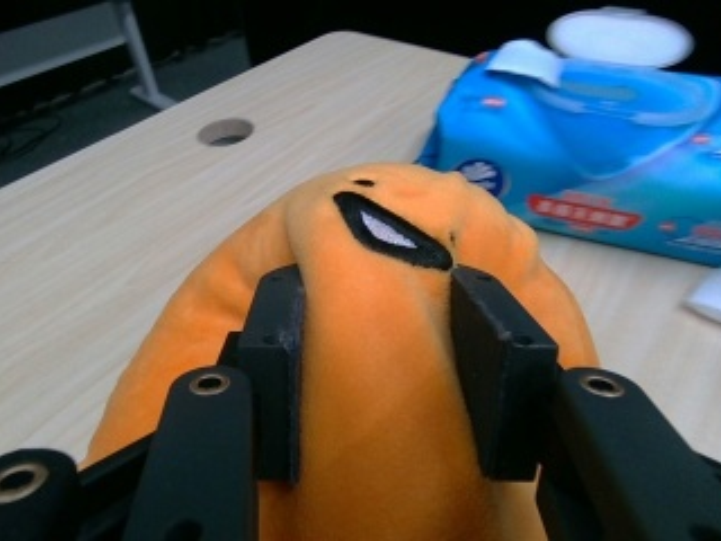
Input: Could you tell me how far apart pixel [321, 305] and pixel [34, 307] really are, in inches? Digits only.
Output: 10
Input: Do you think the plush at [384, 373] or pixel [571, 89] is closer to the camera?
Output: plush at [384, 373]
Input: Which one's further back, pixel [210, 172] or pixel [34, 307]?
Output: pixel [210, 172]
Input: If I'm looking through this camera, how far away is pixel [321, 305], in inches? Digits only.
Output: 4
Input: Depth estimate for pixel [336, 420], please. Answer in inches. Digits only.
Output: 3
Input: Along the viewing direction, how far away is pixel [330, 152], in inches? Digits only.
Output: 16
